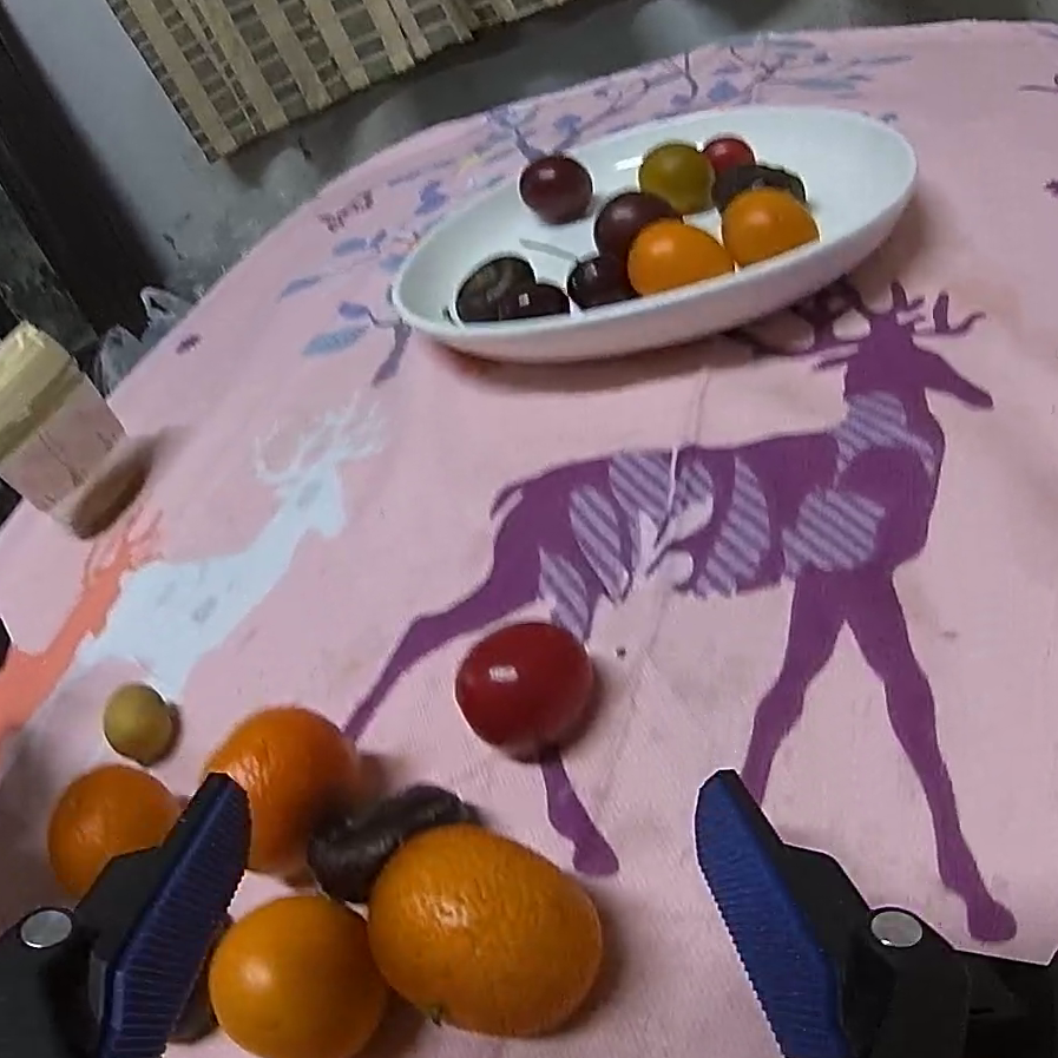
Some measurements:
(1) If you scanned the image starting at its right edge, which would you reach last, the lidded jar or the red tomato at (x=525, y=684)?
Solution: The lidded jar
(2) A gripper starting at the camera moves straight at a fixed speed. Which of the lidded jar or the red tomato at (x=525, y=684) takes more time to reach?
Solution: The lidded jar
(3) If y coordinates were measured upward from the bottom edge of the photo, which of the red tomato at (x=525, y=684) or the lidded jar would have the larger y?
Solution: The lidded jar
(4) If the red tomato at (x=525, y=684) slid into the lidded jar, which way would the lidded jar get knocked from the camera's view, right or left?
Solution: Left
